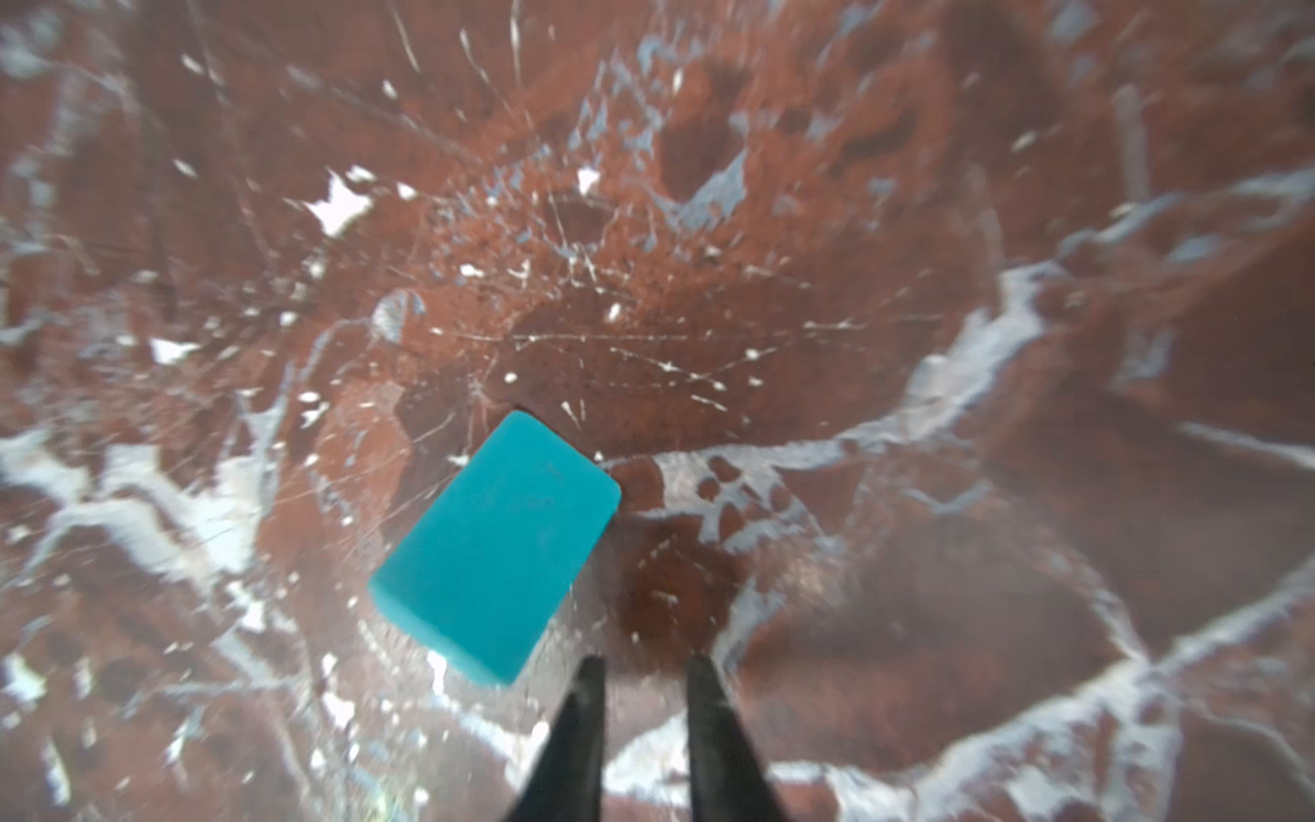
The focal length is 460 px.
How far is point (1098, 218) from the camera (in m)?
0.09
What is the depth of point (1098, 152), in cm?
8.8
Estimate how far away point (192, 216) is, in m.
0.10
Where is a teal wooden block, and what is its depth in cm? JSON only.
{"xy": [472, 583], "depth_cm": 8.0}
